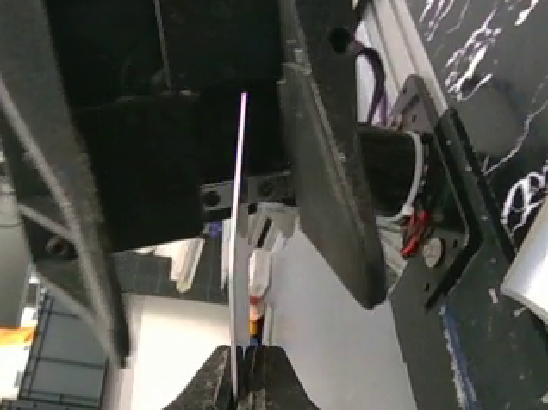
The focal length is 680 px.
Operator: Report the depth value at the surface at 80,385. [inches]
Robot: 106.0 inches
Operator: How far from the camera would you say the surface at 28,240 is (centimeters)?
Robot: 21.6 centimeters
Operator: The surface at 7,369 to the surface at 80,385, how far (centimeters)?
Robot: 29.8 centimeters
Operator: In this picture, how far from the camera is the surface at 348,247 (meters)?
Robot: 0.184 meters
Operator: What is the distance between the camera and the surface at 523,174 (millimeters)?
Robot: 369 millimeters
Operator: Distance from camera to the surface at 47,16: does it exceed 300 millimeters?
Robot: no
